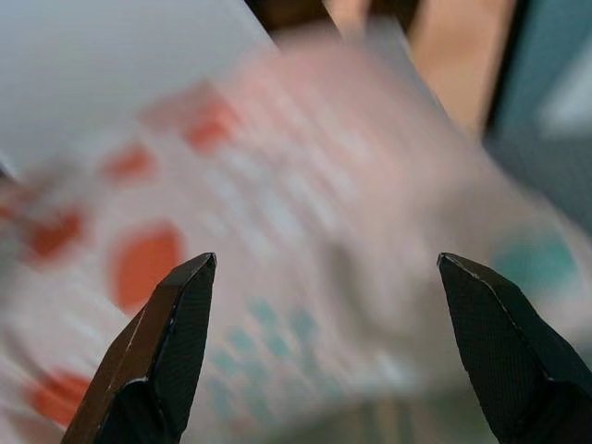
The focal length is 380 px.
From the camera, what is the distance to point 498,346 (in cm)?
8.2

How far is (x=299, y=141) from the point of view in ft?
0.778

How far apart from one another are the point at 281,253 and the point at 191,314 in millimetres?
135

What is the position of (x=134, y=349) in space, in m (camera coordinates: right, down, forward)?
(-0.031, 0.025, 0.071)

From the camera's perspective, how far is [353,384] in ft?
0.751

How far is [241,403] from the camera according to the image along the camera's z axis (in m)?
0.228

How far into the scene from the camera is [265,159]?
0.790 ft

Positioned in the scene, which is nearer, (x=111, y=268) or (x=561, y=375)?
(x=561, y=375)

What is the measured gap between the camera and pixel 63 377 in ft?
0.812

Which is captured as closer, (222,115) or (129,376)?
(129,376)

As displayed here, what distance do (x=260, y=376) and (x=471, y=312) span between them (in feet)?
0.536

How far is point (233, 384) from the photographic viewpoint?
22.6cm

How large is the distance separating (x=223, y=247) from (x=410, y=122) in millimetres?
138

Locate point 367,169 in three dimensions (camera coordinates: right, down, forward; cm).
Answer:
(4.1, -2.7, 21.7)

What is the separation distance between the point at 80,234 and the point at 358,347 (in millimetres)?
207

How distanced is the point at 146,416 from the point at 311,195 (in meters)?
0.166

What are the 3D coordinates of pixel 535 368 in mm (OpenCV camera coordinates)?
(45, 29, 70)

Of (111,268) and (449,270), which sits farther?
(111,268)

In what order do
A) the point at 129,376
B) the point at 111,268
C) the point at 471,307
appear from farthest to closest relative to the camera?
the point at 111,268 → the point at 471,307 → the point at 129,376

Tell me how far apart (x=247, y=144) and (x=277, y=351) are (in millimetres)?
133

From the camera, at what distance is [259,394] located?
227mm

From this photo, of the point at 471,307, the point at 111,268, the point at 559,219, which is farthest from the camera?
the point at 111,268

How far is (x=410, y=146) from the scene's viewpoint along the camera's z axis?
0.218 meters
